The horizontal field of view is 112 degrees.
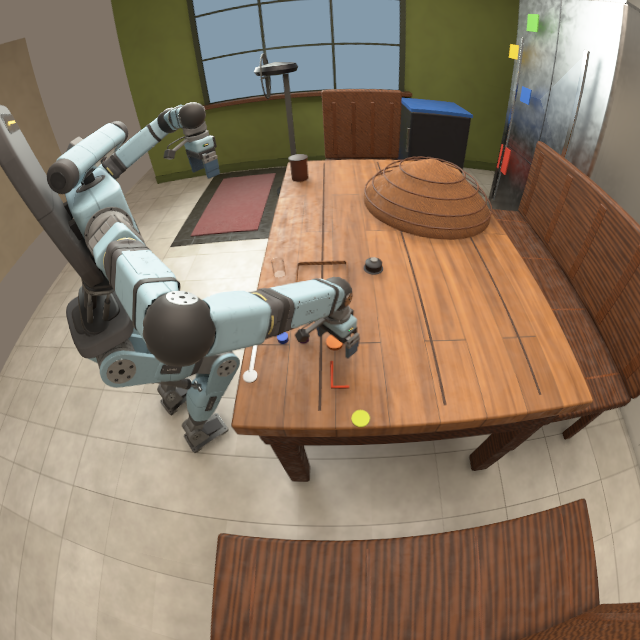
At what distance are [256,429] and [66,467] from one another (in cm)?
160.8

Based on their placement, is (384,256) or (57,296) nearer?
(384,256)

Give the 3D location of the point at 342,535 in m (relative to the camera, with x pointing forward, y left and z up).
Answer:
(1.215, -0.099, -0.946)

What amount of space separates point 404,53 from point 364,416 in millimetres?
3669

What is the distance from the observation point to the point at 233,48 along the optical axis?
2.589 m

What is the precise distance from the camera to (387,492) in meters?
1.334

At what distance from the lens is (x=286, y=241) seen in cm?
126.7

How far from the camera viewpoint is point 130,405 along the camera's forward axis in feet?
5.525

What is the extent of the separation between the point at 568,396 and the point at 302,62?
3730 millimetres

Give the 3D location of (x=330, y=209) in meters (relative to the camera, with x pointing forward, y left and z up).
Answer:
(1.417, -0.047, 0.499)

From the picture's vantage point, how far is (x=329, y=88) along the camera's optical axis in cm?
299.1

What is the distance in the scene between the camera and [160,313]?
1.214 ft

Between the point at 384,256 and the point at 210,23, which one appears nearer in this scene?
the point at 384,256

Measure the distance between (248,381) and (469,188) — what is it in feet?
3.997

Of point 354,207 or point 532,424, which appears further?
point 354,207

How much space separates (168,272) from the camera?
47.6 cm

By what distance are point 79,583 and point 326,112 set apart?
11.351 ft

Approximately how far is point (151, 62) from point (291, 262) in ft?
11.903

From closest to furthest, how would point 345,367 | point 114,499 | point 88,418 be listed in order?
point 345,367
point 114,499
point 88,418

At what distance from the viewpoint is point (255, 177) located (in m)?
3.536

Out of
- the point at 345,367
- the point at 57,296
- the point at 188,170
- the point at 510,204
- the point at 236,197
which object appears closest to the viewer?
the point at 345,367

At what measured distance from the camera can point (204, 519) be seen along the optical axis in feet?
4.165

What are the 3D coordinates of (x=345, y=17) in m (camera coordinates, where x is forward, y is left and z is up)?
(2.342, -0.264, 3.131)
